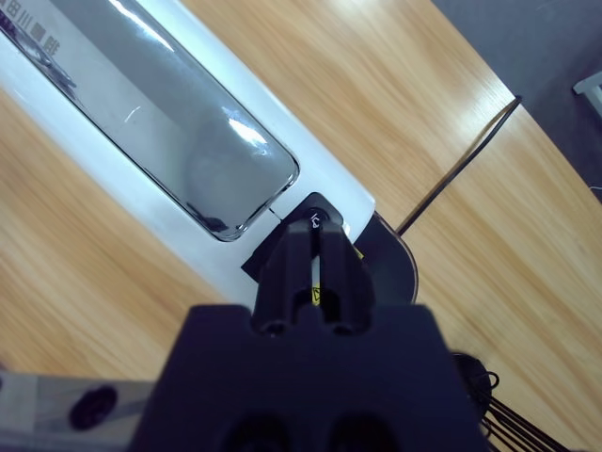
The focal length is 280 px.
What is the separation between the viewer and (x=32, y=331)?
0.304 meters

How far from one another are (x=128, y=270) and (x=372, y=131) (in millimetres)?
339

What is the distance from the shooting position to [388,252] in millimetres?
182

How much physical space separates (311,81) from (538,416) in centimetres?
55.8

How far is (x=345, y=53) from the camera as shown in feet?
1.159

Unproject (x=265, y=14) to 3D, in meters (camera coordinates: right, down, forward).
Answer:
(-0.053, -0.276, 0.340)

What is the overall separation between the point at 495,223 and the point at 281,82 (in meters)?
0.335

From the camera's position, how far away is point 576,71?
4.157 ft

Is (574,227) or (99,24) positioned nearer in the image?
(99,24)

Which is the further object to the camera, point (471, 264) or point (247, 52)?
point (471, 264)

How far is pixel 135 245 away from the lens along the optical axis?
1.049 feet

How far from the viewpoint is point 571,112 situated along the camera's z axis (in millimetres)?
1262

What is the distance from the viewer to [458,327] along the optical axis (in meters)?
0.372

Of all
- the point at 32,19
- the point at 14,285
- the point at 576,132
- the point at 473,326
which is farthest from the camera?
the point at 576,132

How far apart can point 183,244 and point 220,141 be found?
0.048 meters

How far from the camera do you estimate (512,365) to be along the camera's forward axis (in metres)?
0.383

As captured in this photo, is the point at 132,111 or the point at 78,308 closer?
the point at 132,111

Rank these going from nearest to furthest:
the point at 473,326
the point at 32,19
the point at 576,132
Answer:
the point at 32,19, the point at 473,326, the point at 576,132

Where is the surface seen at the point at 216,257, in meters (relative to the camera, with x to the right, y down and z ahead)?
(-0.041, 0.008, 0.124)

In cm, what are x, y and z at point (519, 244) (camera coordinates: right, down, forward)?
(29.0, 0.6, 38.2)

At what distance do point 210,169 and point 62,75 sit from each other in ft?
0.241

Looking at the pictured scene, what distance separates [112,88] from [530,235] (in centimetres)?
47.6

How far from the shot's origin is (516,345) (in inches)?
15.08
